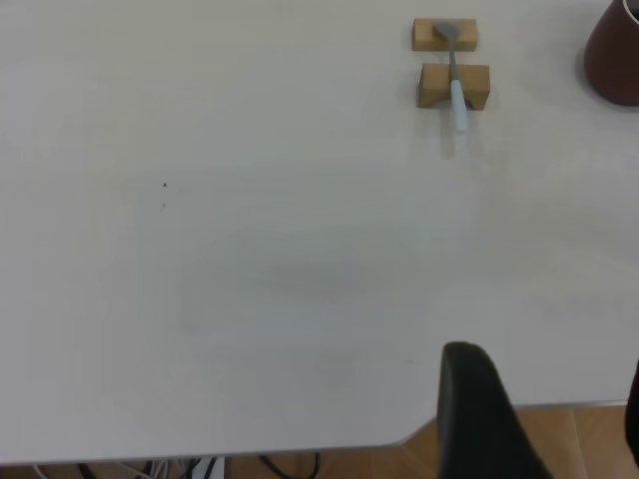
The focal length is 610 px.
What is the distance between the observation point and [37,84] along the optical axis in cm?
62.0

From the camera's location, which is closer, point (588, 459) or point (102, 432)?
point (102, 432)

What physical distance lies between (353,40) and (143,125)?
0.761ft

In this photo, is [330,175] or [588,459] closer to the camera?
[330,175]

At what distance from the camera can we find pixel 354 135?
0.583 metres

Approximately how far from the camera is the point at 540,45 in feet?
2.071

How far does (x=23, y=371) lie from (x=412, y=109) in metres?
0.411

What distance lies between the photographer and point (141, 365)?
0.479m

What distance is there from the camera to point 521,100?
598mm

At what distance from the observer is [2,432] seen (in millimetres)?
457

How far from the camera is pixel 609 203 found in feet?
1.774

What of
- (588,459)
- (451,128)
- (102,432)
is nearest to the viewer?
(102,432)

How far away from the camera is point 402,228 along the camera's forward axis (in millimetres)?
533

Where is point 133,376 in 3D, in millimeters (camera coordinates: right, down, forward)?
(-149, 100, 474)

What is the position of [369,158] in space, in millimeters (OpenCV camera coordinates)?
(41, -83, 570)

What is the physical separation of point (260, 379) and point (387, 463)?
1.025m

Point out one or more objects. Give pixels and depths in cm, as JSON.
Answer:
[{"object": "spoon", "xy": [454, 81], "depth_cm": 56.8}, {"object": "cup", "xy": [617, 60], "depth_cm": 55.8}]

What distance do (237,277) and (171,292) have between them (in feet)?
0.181
